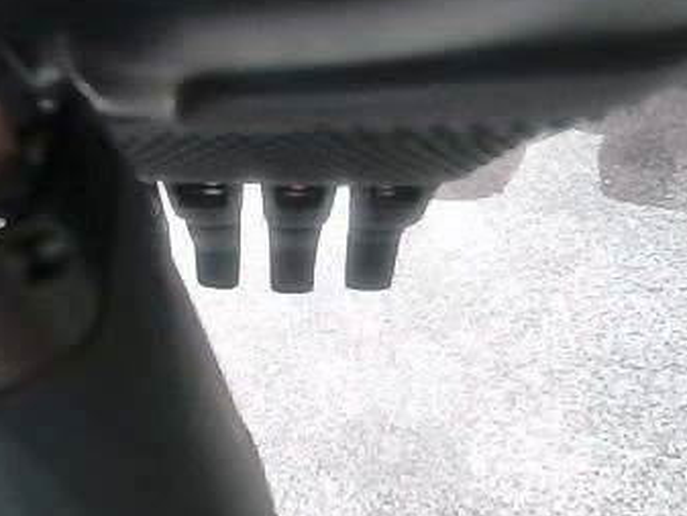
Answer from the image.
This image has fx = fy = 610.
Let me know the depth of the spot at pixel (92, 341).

0.063 m

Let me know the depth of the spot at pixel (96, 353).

0.064 m

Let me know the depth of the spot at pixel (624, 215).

0.566 m

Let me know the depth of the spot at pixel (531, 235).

0.574 m

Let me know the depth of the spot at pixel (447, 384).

0.515 m

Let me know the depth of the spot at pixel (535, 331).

0.526 m

